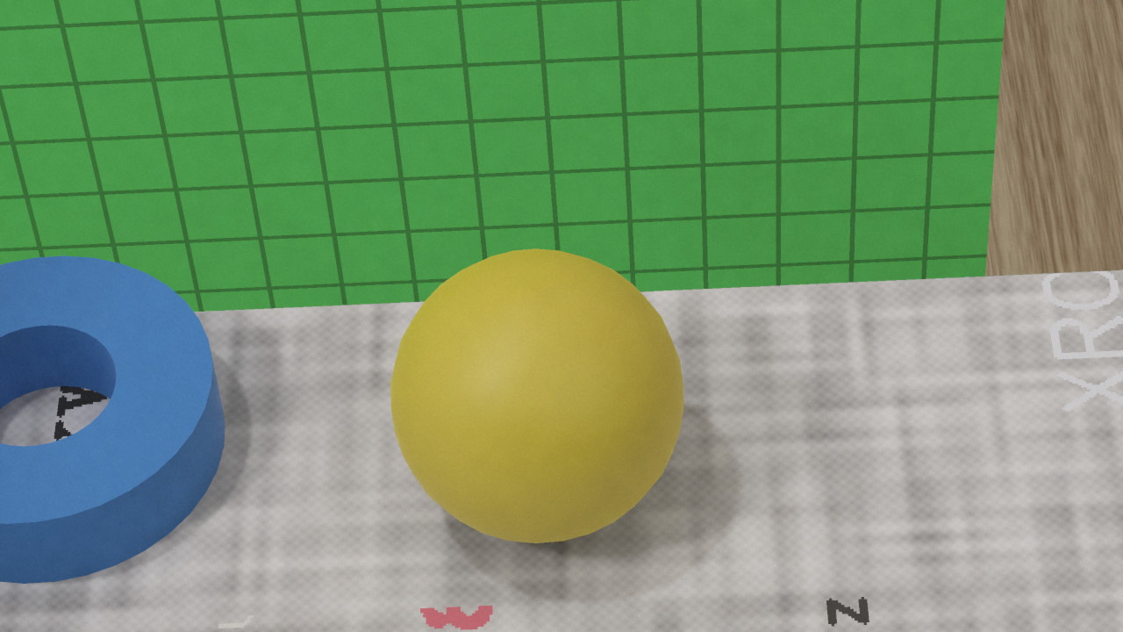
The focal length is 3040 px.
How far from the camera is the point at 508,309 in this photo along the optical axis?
56.7 centimetres

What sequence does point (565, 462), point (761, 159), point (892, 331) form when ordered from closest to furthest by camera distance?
point (565, 462)
point (892, 331)
point (761, 159)

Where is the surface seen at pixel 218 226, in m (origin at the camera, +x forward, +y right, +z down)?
(1.132, -0.127, -0.033)

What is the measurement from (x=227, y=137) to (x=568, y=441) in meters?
0.556

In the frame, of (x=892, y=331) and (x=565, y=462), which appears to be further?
(x=892, y=331)

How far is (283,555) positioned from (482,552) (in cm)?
3.9

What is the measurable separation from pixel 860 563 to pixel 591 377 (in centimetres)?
7.1

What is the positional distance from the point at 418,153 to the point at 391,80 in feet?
0.122

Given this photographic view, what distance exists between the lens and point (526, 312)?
0.566 metres

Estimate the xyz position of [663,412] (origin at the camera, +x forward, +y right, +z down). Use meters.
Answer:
(0.574, 0.019, 0.018)

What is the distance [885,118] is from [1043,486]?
0.503 meters

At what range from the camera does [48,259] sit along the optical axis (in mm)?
633

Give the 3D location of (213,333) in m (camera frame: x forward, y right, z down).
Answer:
(0.643, -0.073, 0.004)

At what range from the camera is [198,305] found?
1164mm

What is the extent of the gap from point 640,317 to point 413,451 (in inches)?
1.97

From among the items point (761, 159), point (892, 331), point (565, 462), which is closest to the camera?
point (565, 462)

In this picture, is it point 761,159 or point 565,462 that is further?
point 761,159

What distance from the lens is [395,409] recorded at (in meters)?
0.581

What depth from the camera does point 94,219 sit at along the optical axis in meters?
1.128

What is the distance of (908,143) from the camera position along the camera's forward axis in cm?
110.5

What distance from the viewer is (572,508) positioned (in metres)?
0.571

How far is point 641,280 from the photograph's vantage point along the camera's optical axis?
1.157 m
